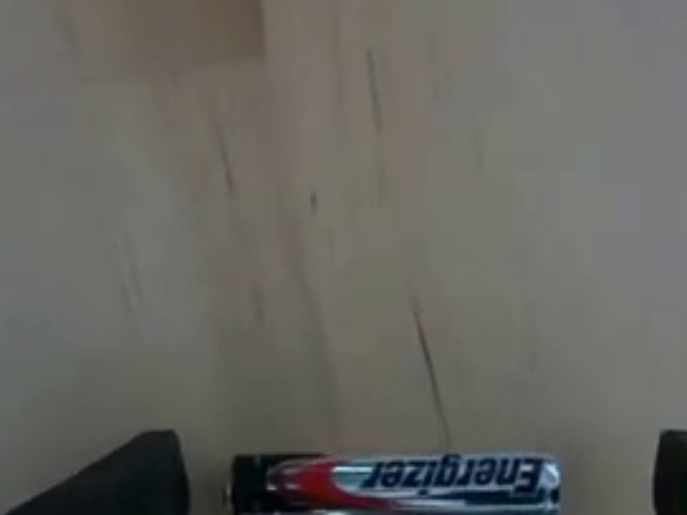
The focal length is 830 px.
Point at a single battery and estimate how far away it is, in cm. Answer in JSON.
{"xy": [395, 483], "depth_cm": 10.6}
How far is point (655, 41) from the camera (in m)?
0.121
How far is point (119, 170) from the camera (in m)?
0.108
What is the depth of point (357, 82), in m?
0.114
